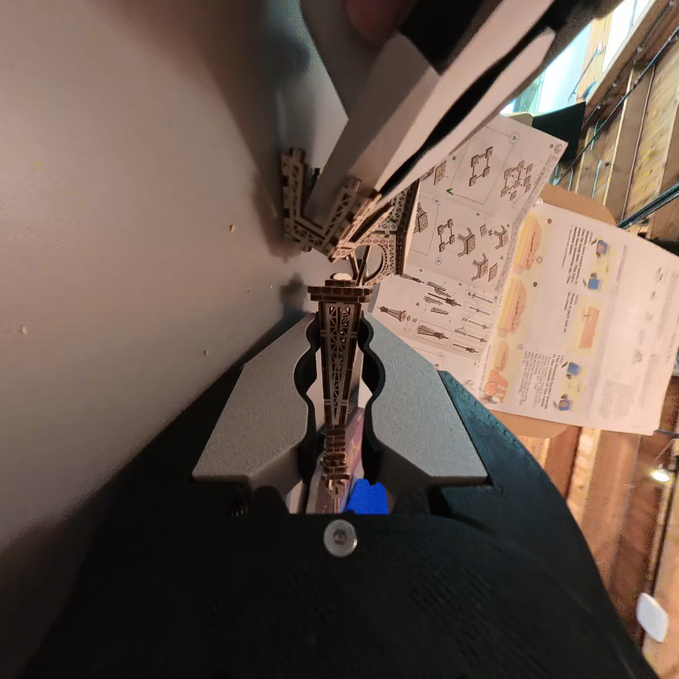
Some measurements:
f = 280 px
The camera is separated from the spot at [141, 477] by 62 mm.
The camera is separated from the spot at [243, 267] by 93 mm.
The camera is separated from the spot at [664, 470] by 2868 mm.
